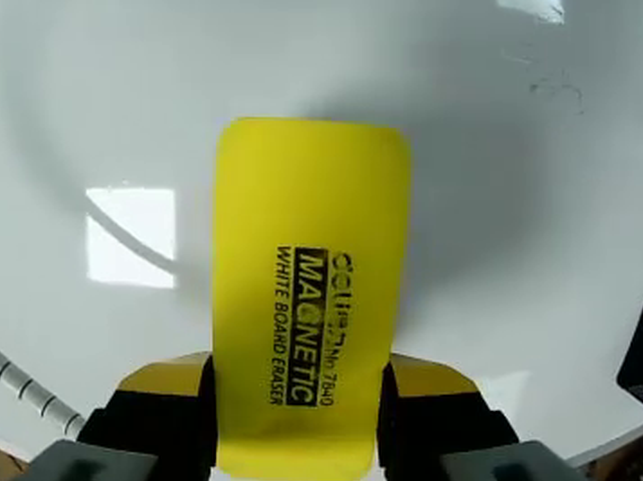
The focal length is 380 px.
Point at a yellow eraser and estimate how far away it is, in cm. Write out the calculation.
Pixel: (310, 226)
Opposite edges: (213, 295), (394, 306)
Apparent size = √((394 − 213)² + (306 − 295)²) = 181 px
Physical size ≈ 4.4 cm
Depth = focal length × physical size ÷ apparent size = 380 × 4.4 ÷ 181 = 9.2 cm
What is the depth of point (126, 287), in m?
0.159
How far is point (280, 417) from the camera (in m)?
0.086
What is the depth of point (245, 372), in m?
0.086
